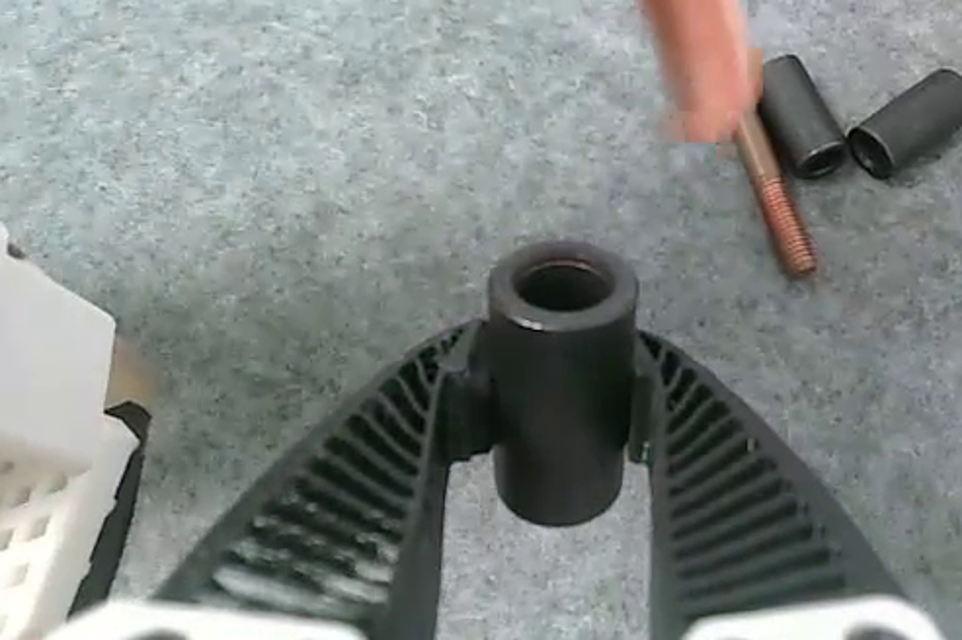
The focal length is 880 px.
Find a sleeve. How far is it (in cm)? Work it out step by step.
Pixel: (561, 430)
Edge pixels: (530, 522), (551, 240)
Size in pixels = √((551 − 530)² + (522 − 240)²) = 283 px
Actual size ≈ 4.1 cm
Depth = focal length × actual size ÷ size in pixels = 880 × 4.1 ÷ 283 = 12.7 cm
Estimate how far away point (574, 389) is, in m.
0.113
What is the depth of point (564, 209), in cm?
26.0
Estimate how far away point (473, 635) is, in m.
0.212
